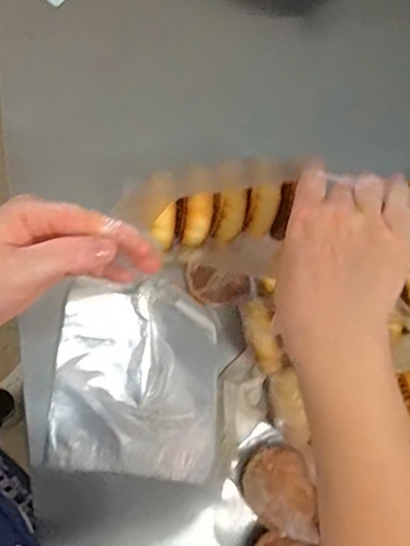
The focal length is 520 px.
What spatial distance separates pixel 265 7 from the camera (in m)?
0.76

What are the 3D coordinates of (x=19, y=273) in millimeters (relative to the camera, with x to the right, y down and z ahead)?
(-101, 0, 278)

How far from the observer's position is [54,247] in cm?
28.7

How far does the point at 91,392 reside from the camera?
56.8 cm

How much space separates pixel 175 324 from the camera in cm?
59.3

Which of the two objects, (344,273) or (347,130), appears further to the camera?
(347,130)

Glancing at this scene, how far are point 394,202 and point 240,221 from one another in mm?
155

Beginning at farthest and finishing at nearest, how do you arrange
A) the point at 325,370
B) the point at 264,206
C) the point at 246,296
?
the point at 246,296 > the point at 264,206 > the point at 325,370

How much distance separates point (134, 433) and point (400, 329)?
0.970 feet

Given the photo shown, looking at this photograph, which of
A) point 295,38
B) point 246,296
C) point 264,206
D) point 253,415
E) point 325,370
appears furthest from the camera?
point 295,38

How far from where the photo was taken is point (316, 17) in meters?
0.76

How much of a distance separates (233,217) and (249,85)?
43.2 cm

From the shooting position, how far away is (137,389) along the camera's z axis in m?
0.58

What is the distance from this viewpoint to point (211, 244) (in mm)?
485

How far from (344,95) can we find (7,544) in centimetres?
74.2

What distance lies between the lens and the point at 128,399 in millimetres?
579

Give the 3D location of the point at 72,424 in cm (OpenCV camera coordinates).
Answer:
(-14.3, 16.3, 56.8)

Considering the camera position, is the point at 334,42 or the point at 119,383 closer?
the point at 119,383

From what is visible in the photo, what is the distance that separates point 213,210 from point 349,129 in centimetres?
46.6

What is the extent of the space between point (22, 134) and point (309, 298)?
1.663ft

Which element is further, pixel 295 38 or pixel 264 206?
pixel 295 38

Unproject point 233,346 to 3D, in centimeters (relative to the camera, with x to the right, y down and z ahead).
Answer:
(3.3, 8.4, 60.7)

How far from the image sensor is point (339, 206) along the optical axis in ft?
1.15
